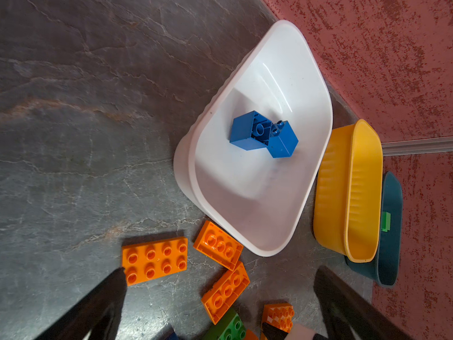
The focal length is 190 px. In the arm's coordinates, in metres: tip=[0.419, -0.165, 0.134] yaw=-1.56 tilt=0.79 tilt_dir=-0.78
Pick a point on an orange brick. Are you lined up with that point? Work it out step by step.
Orange brick: at (152, 260)
Spot straight below the gripper: (147, 229)
Gap right in the picture ≈ 0.001 m
Gap up in the picture ≈ -0.024 m
Picture right, in the arm's axes = (cos(yaw), sin(yaw)) = (cos(-1.56), sin(-1.56)) = (0.011, -1.000)
Picture up, in the arm's axes = (-sin(yaw), cos(yaw)) = (1.000, 0.011)
Move = gap right · picture right + gap up · picture up = 0.001 · (0.011, -1.000) + (-0.024) · (1.000, 0.011) = (-0.024, -0.001) m
New position = tip + move = (0.419, -0.165) + (-0.024, -0.001) = (0.395, -0.166) m
Distance to move = √((-0.024)² + (-0.001)²) = 0.024 m
Lined up (within 0.02 m)? 0.024 ≥ 0.02, so no
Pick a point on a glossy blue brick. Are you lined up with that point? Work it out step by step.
Glossy blue brick: at (284, 140)
Spot straight below the gripper: (147, 229)
Gap right in the picture ≈ 0.173 m
Gap up in the picture ≈ 0.098 m
Picture right, in the arm's axes = (cos(yaw), sin(yaw)) = (cos(-1.56), sin(-1.56)) = (0.011, -1.000)
Picture up, in the arm's axes = (-sin(yaw), cos(yaw)) = (1.000, 0.011)
Move = gap right · picture right + gap up · picture up = 0.173 · (0.011, -1.000) + 0.098 · (1.000, 0.011) = (0.100, -0.172) m
New position = tip + move = (0.419, -0.165) + (0.100, -0.172) = (0.519, -0.337) m
Distance to move = √(0.100² + (-0.172)²) = 0.199 m
Lined up (within 0.02 m)? 0.199 ≥ 0.02, so no
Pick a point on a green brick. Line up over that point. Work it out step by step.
Green brick: at (233, 323)
Spot straight below the gripper: (147, 229)
Gap right in the picture ≈ 0.097 m
Gap up in the picture ≈ -0.114 m
Picture right, in the arm's axes = (cos(yaw), sin(yaw)) = (cos(-1.56), sin(-1.56)) = (0.011, -1.000)
Picture up, in the arm's axes = (-sin(yaw), cos(yaw)) = (1.000, 0.011)
Move = gap right · picture right + gap up · picture up = 0.097 · (0.011, -1.000) + (-0.114) · (1.000, 0.011) = (-0.113, -0.098) m
New position = tip + move = (0.419, -0.165) + (-0.113, -0.098) = (0.306, -0.263) m
Distance to move = √((-0.113)² + (-0.098)²) = 0.150 m
Lined up to begin with (within 0.02 m)? 0.150 ≥ 0.02, so no
